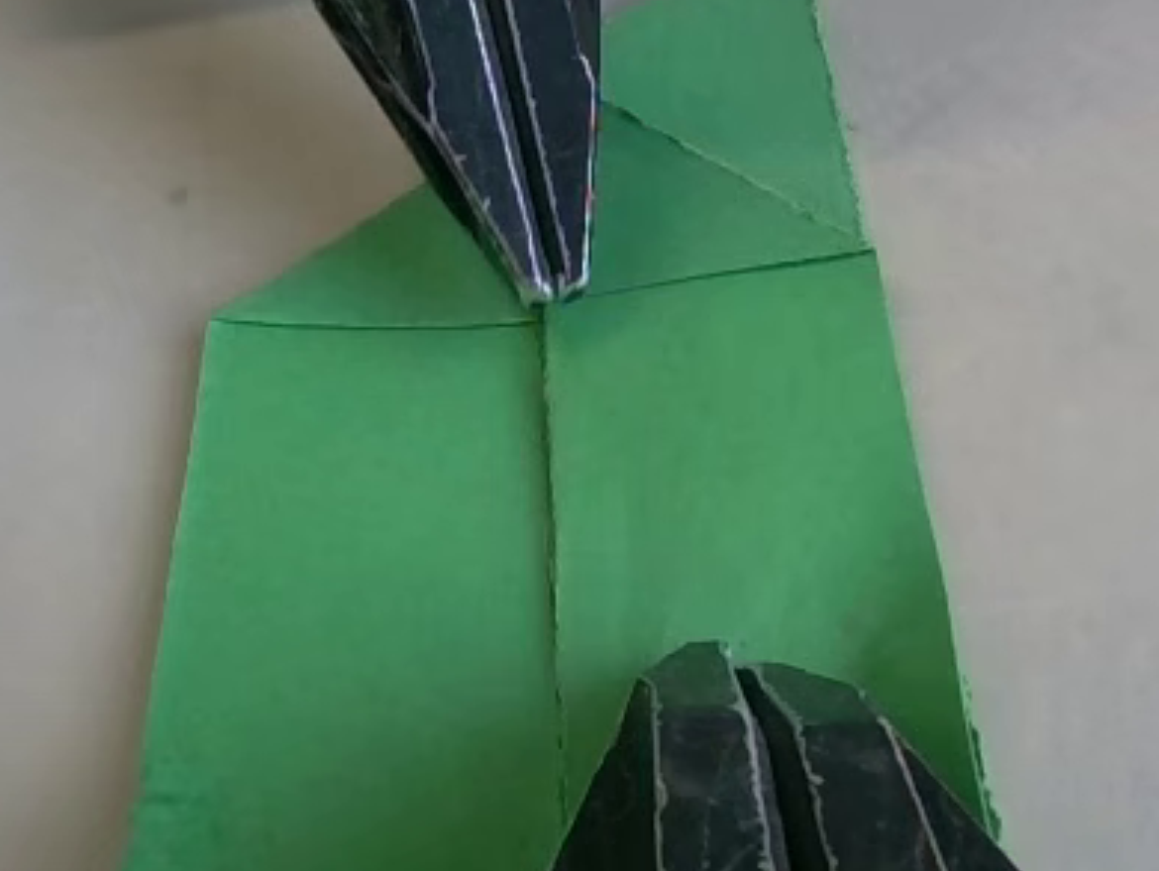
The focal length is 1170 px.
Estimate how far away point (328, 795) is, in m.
0.099
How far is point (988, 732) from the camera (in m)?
0.101
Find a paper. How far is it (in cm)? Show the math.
Position in the image: (462, 512)
Edges: (169, 582), (905, 428)
Size in the image = sqrt((905 - 169)**2 + (582 - 428)**2) = 752 px
True size ~ 7.2 cm
Distance = focal length * true size / size in the image = 1170 * 7.2 / 752 = 11.2 cm
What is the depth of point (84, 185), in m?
0.134
